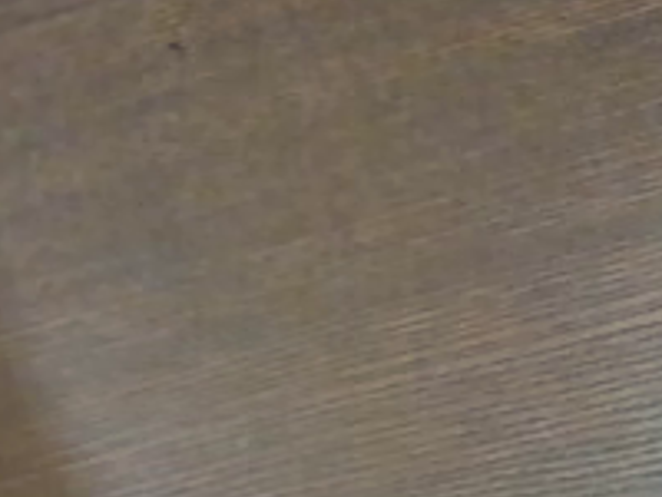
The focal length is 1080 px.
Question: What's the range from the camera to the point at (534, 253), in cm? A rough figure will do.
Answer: About 25 cm.

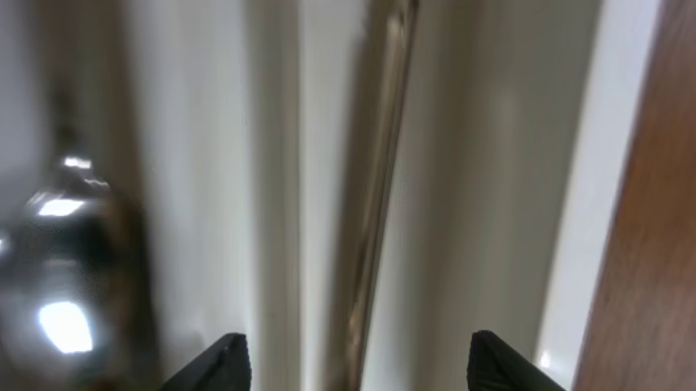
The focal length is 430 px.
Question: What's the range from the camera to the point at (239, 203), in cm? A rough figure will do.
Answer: About 15 cm.

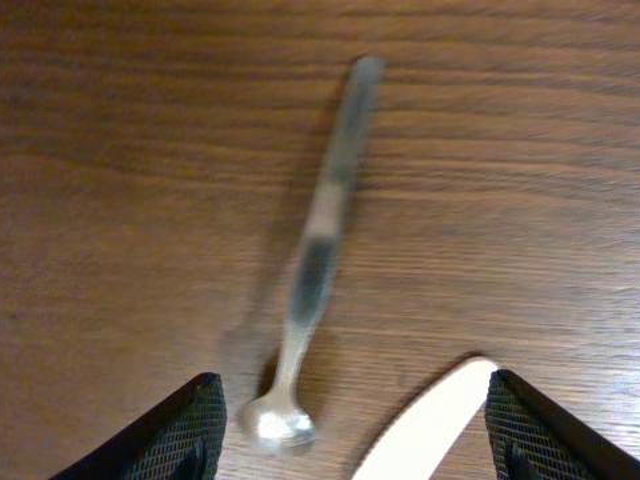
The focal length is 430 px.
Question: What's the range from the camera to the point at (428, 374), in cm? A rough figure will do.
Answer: About 14 cm.

